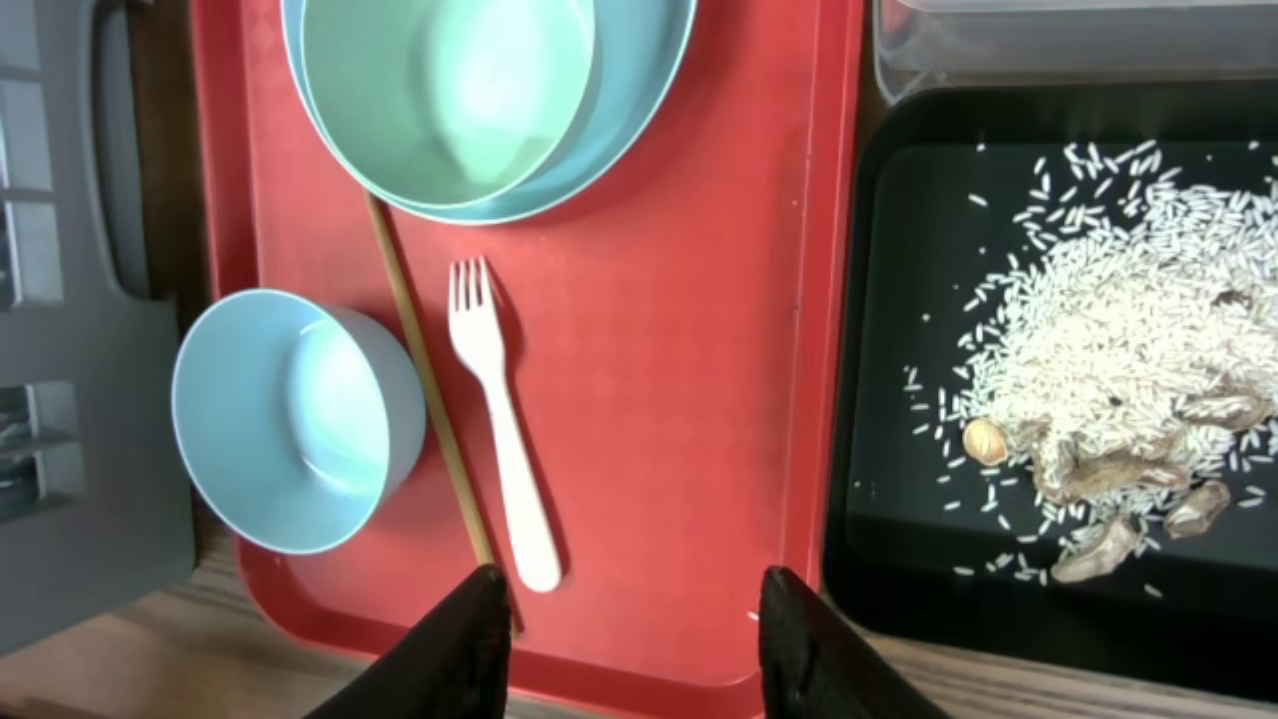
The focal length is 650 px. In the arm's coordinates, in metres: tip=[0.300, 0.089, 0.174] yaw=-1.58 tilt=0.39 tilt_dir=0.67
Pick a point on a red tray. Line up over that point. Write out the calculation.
Red tray: pixel (671, 280)
Going straight down, the gripper lands at: (743, 387)
Gap right in the image: about -0.030 m
Gap up in the image: about 0.044 m
Image right, in the arm's axes = (cos(yaw), sin(yaw)) = (cos(-1.58), sin(-1.58)) = (-0.009, -1.000)
Image up, in the arm's axes = (-sin(yaw), cos(yaw)) = (1.000, -0.009)
Move = gap right * image right + gap up * image up = -0.030 * (-0.009, -1.000) + 0.044 * (1.000, -0.009) = (0.044, 0.030) m
Goal = tip + move = (0.300, 0.089) + (0.044, 0.030) = (0.344, 0.119) m
Length of the move = sqrt(0.044^2 + 0.030^2) = 0.053 m
Lined up before the move (within 0.02 m)? 0.053 >= 0.02, so no
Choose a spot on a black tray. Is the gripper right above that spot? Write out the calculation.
Black tray: pixel (1191, 640)
Going straight down, the gripper lands at: (743, 387)
Gap right in the image: about 0.162 m
Gap up in the image: about -0.084 m
Image right, in the arm's axes = (cos(yaw), sin(yaw)) = (cos(-1.58), sin(-1.58)) = (-0.009, -1.000)
Image up, in the arm's axes = (-sin(yaw), cos(yaw)) = (1.000, -0.009)
Move = gap right * image right + gap up * image up = 0.162 * (-0.009, -1.000) + (-0.084) * (1.000, -0.009) = (-0.085, -0.161) m
Goal = tip + move = (0.300, 0.089) + (-0.085, -0.161) = (0.215, -0.072) m
Length of the move = sqrt((-0.085)^2 + (-0.161)^2) = 0.182 m
Lined up (within 0.02 m)? 0.182 >= 0.02, so no
